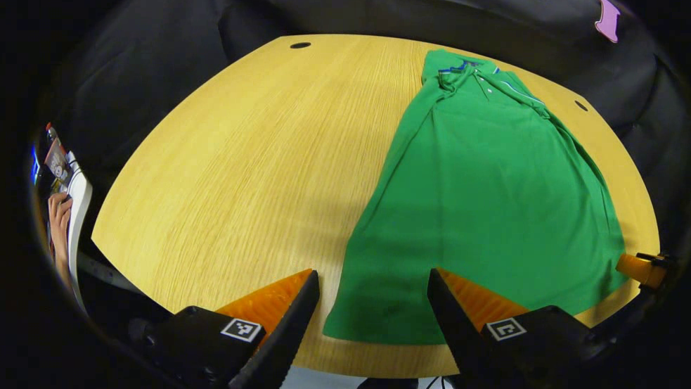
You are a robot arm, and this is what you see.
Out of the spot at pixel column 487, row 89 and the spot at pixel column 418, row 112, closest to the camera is the spot at pixel column 418, row 112.
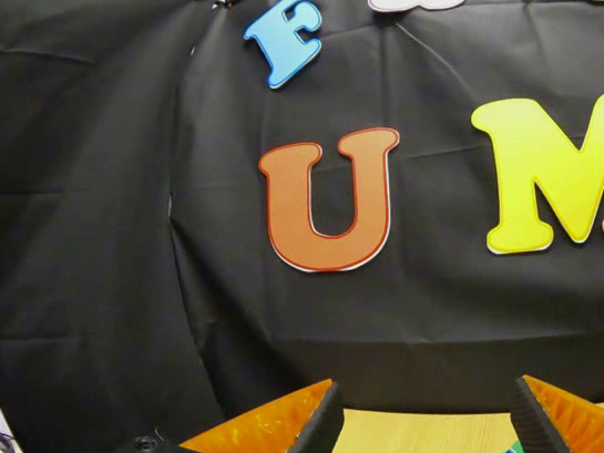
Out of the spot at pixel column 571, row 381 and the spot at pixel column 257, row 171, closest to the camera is the spot at pixel column 571, row 381.
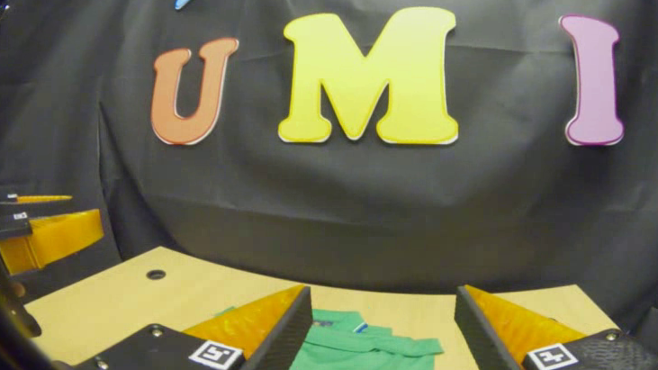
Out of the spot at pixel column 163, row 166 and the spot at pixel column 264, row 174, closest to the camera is the spot at pixel column 264, row 174.
